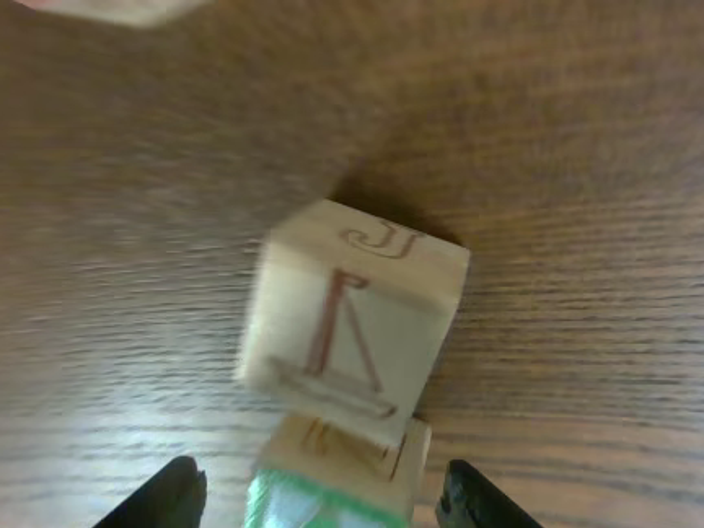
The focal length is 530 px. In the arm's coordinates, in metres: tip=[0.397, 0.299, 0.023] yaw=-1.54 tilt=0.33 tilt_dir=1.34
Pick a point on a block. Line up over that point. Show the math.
Block: pixel (360, 279)
Where the gripper would land: (317, 486)
Error right in the image: about 0.007 m
Error up in the image: about 0.040 m
Image right, in the arm's axes = (cos(yaw), sin(yaw)) = (cos(-1.54), sin(-1.54)) = (0.031, -1.000)
Image up, in the arm's axes = (-sin(yaw), cos(yaw)) = (1.000, 0.031)
Move = error right * image right + error up * image up = 0.007 * (0.031, -1.000) + 0.040 * (1.000, 0.031) = (0.040, -0.006) m
Goal = tip + move = (0.397, 0.299) + (0.040, -0.006) = (0.437, 0.293) m
Distance to move = sqrt(0.040^2 + (-0.006)^2) = 0.040 m
Lined up to begin with (within 0.02 m)? 0.040 >= 0.02, so no
